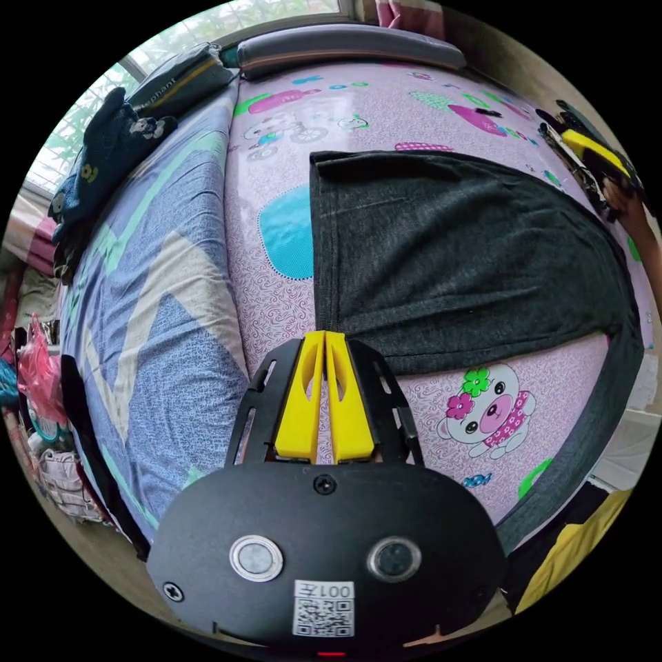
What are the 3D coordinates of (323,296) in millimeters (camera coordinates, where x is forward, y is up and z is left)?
(168, 35, 9)

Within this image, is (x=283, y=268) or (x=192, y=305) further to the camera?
(x=283, y=268)

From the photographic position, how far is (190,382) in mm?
131

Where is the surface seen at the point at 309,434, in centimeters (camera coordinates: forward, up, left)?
(6.6, -3.6, 0.9)

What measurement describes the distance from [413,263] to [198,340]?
7.74 inches

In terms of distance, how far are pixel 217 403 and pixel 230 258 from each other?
0.148m

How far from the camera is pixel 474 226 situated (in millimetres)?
157

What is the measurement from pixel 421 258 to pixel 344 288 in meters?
0.079

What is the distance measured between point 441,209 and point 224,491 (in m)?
0.260

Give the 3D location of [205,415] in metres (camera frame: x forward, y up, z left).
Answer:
(0.128, -0.063, 0.103)

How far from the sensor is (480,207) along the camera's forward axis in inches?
6.12

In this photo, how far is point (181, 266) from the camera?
0.456 ft

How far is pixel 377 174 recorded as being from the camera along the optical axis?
0.169m

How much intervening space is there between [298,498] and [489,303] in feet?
0.684

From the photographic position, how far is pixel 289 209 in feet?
0.588

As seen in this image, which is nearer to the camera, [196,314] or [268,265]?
[196,314]

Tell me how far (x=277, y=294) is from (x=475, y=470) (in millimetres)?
280

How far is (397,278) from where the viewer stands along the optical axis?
0.162 m

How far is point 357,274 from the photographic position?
16.6 cm

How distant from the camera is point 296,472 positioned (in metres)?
0.049

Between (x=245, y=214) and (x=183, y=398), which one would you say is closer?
(x=183, y=398)
